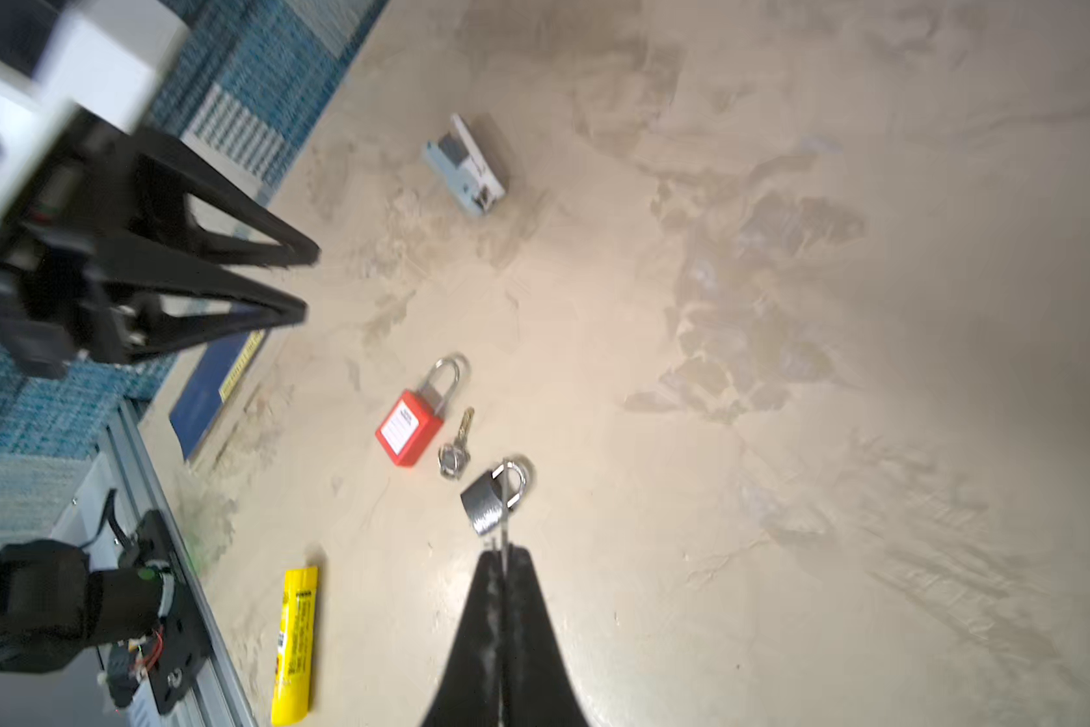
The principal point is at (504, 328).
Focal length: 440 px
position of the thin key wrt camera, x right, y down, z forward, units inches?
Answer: (-1.6, 3.5, 13.5)
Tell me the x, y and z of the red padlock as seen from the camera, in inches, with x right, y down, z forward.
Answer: (-3.0, 2.9, 13.7)
